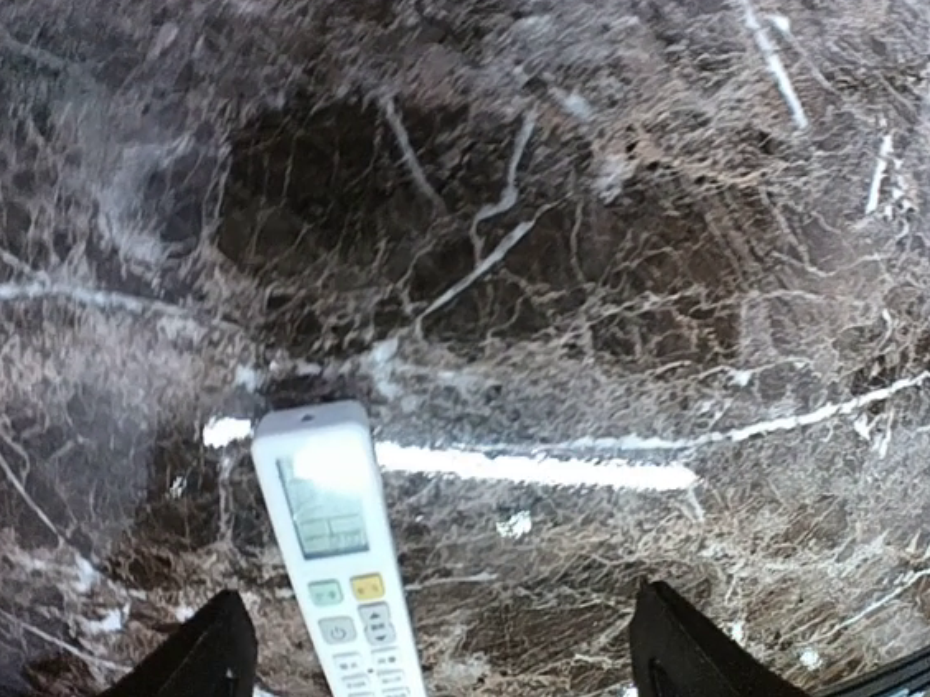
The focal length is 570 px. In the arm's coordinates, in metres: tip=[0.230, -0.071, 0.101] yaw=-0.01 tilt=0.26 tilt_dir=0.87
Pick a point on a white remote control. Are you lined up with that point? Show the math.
White remote control: at (315, 458)
Where the gripper would land: (394, 428)
Error right in the image ≈ -0.025 m
Error up in the image ≈ 0.000 m
Image right, in the arm's axes = (cos(yaw), sin(yaw)) = (cos(-0.01), sin(-0.01)) = (1.000, -0.010)
Image up, in the arm's axes = (-sin(yaw), cos(yaw)) = (0.010, 1.000)
Move = error right * image right + error up * image up = -0.025 * (1.000, -0.010) + 0.000 * (0.010, 1.000) = (-0.025, 0.000) m
New position = tip + move = (0.230, -0.071) + (-0.025, 0.000) = (0.205, -0.071) m
Length of the move = sqrt((-0.025)^2 + 0.000^2) = 0.025 m
Lined up (within 0.02 m)? 0.025 >= 0.02, so no
